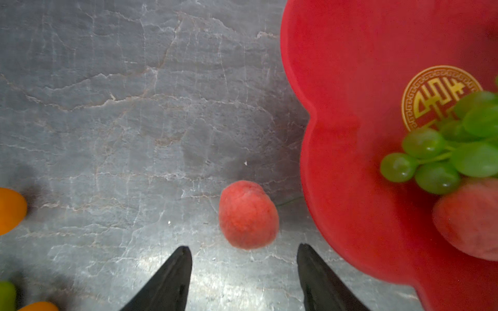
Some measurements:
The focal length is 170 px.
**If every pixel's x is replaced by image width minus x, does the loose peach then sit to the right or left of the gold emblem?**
right

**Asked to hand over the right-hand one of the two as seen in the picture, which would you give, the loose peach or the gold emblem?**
the gold emblem

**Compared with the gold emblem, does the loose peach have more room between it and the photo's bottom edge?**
no

